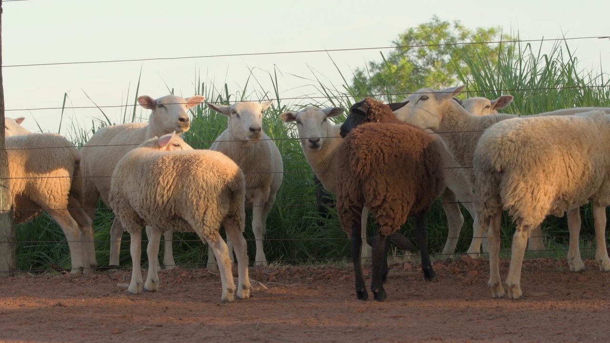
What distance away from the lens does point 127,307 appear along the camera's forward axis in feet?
34.0

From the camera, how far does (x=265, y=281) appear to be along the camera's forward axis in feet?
41.2

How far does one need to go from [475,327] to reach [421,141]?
8.83ft

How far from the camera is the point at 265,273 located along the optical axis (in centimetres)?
1315

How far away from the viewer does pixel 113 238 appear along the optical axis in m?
15.7

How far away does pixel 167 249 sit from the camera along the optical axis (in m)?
14.9

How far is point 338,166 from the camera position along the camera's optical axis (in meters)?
10.6

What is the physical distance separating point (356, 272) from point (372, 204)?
582 mm

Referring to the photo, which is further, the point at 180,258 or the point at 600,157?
the point at 180,258

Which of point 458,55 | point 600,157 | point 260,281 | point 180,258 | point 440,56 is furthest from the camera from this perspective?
point 440,56

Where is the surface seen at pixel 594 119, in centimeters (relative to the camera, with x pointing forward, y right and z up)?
(1055, 220, 40)

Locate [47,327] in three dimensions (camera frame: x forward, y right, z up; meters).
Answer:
(9.15, -1.70, -1.03)

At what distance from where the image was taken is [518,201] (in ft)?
31.5

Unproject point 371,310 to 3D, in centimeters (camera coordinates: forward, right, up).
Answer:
(951, 46, -95)

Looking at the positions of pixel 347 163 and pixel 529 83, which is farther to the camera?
pixel 529 83

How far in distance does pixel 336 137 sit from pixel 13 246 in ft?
12.8

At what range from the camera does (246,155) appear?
15.2 m

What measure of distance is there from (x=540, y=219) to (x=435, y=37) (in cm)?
6585

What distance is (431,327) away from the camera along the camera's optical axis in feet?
27.4

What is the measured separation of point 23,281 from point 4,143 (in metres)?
1.55

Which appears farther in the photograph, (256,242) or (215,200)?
(256,242)

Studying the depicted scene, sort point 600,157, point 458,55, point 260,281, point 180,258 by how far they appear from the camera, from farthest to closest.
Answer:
1. point 458,55
2. point 180,258
3. point 260,281
4. point 600,157

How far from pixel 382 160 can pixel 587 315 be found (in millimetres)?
2009
